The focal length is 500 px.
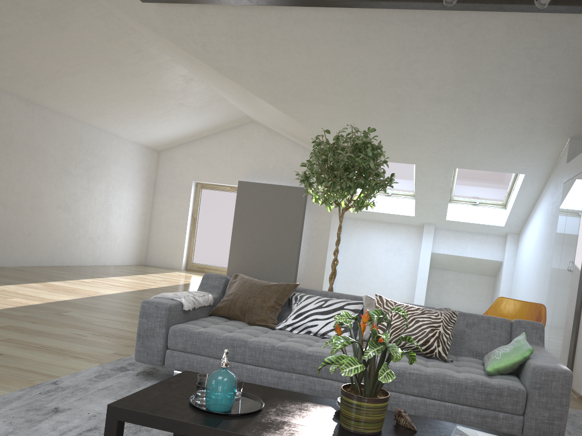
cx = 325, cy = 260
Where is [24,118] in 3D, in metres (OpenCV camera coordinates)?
(-4.95, -2.32, 8.29)

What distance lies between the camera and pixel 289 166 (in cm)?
1151

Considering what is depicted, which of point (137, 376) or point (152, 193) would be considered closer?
point (137, 376)

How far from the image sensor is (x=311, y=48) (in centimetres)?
606

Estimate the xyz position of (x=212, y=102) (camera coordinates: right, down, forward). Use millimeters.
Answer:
(-2280, -3160, 10120)

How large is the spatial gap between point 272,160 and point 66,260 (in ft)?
15.7

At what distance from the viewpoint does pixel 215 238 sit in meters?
12.1

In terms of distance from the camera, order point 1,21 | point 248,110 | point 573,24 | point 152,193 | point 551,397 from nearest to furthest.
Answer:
point 551,397, point 573,24, point 1,21, point 248,110, point 152,193

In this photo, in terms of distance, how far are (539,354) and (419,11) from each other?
12.7ft

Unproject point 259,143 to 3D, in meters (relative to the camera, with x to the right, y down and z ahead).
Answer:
(-1.54, -2.68, 11.67)

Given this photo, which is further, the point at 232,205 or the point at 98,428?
the point at 232,205

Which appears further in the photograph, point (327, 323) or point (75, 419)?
point (327, 323)

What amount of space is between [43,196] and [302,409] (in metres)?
8.55

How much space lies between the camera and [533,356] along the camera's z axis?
114 inches

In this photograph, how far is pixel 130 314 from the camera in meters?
5.53

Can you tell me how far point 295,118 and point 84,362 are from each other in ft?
16.4

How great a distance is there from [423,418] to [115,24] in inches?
272

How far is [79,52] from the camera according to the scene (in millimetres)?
7308

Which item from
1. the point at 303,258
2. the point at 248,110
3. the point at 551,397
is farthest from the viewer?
the point at 303,258

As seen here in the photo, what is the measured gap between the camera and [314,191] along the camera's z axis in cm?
401

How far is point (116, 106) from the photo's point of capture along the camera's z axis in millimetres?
9285

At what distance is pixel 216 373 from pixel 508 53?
201 inches

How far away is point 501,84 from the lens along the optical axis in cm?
598
